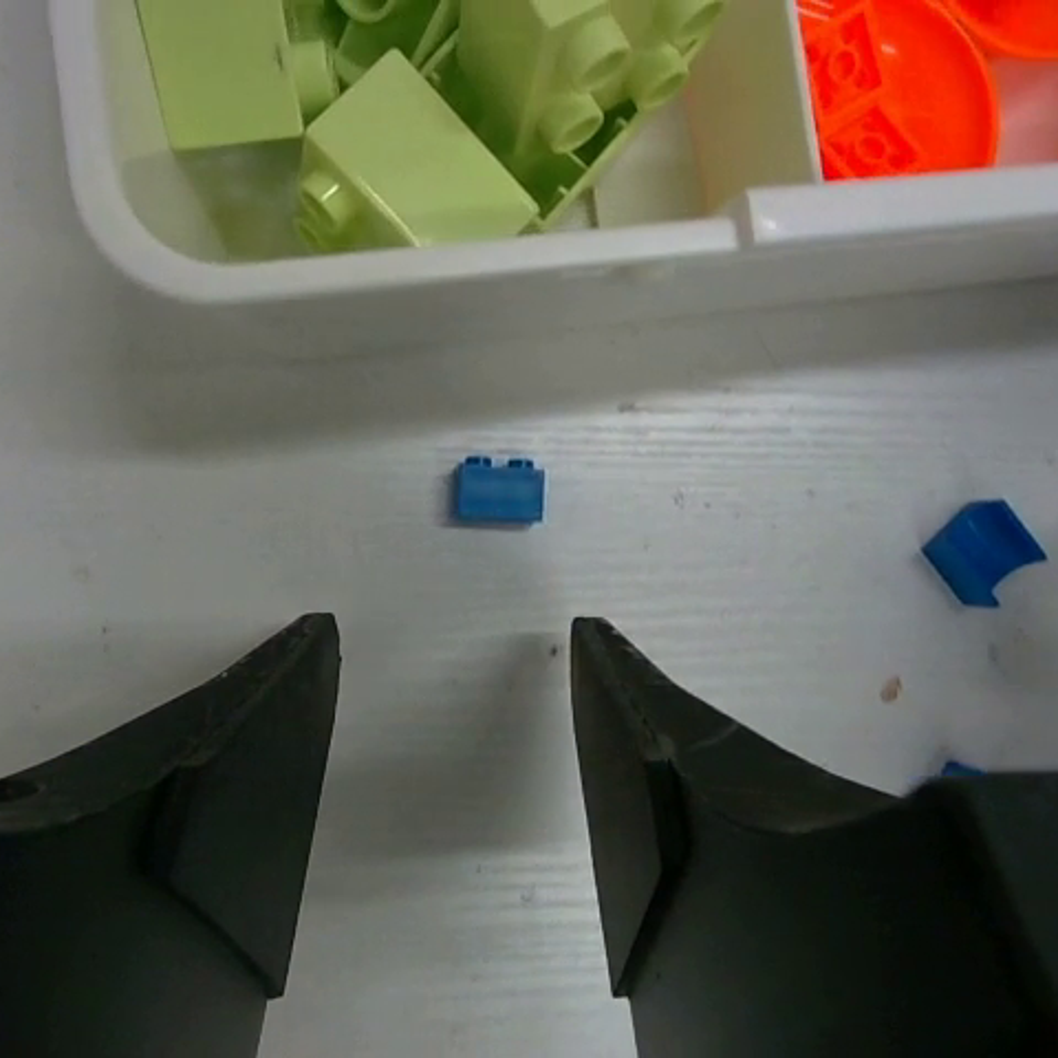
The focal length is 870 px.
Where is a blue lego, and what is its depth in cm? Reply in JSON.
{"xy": [986, 545], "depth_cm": 17.2}
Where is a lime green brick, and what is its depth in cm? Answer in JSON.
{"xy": [397, 175], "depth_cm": 12.5}
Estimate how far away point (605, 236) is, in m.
0.105
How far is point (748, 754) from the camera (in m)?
0.085
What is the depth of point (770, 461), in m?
0.172
